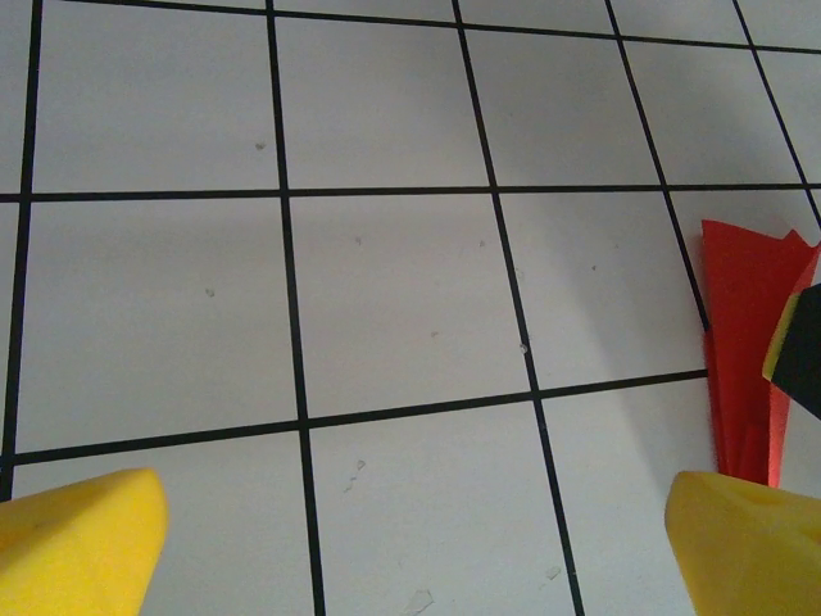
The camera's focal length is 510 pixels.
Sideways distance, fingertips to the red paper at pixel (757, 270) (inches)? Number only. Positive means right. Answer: 7.2
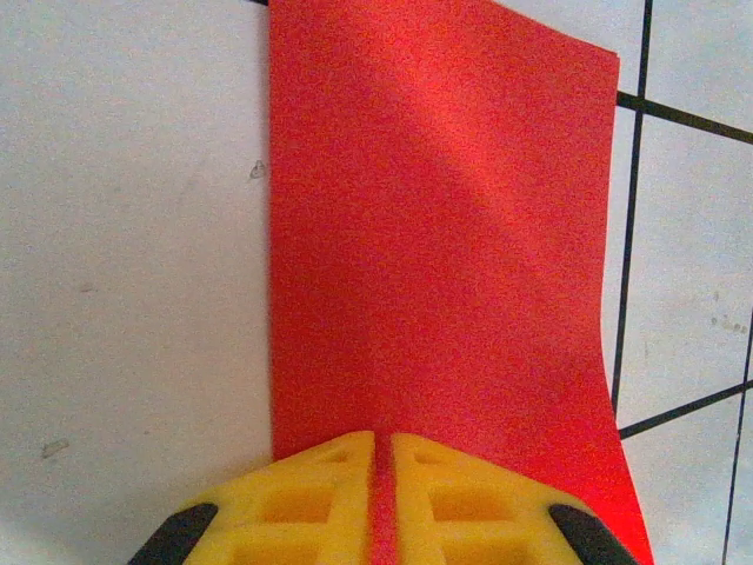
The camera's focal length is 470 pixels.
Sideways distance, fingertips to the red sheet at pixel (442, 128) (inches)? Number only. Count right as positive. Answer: 0.5
